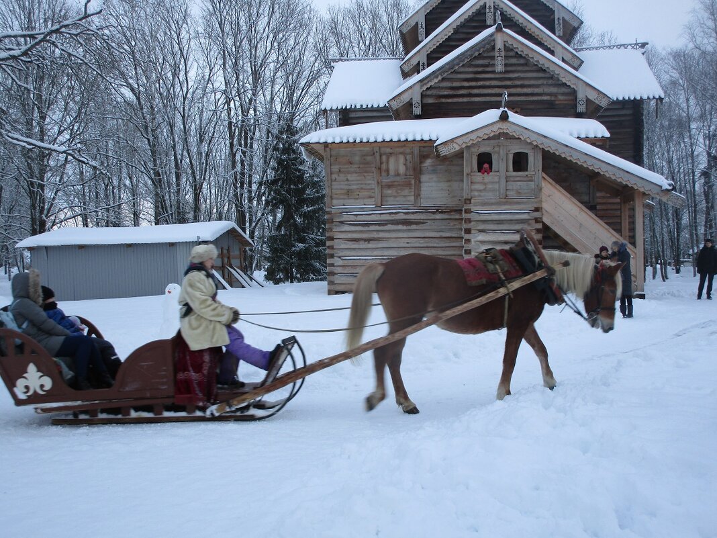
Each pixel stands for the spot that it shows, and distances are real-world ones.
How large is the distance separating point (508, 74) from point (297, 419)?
15510 millimetres

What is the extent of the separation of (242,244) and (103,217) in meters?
9.01

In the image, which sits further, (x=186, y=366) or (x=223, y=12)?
(x=223, y=12)

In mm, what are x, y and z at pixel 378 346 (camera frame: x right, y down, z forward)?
(208, 791, 5227)

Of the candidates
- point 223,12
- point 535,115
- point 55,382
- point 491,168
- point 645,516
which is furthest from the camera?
point 223,12

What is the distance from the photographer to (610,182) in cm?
1461

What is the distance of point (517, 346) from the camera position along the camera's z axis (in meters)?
5.50

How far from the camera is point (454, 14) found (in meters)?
19.8

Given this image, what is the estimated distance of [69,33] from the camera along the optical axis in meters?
8.34

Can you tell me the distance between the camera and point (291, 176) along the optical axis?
26125mm

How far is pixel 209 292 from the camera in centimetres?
514

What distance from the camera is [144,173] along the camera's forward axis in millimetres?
28875

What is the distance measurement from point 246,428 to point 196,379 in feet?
2.31

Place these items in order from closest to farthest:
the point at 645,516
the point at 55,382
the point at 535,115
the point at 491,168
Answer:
the point at 645,516
the point at 55,382
the point at 491,168
the point at 535,115

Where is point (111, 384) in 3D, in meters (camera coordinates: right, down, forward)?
(-2.51, 1.17, 5.23)

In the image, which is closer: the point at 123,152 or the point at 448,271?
the point at 448,271

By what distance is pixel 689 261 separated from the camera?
4241 cm

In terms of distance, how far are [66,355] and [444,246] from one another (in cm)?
1215

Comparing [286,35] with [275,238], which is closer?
[275,238]

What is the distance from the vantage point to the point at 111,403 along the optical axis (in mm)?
5016

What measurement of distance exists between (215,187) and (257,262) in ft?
22.6

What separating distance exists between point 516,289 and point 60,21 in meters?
8.84

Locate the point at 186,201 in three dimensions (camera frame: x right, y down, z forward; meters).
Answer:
(-11.09, -4.34, 33.25)
